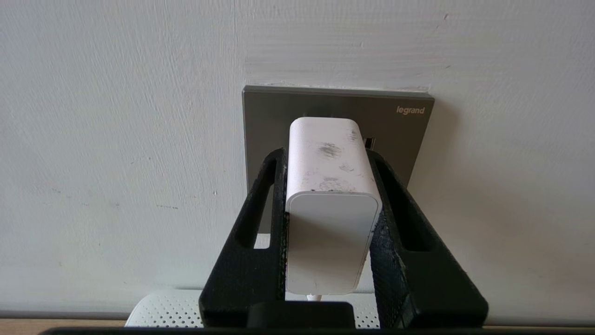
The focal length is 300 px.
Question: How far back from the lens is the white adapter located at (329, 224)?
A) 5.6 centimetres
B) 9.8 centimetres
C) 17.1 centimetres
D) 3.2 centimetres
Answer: B

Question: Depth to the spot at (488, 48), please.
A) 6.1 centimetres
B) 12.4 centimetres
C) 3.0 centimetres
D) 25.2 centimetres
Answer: B

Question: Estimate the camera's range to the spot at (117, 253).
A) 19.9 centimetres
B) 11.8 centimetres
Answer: A

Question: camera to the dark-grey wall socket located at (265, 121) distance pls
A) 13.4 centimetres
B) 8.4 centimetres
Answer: A

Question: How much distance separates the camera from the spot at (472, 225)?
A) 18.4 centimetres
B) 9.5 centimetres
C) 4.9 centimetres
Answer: A

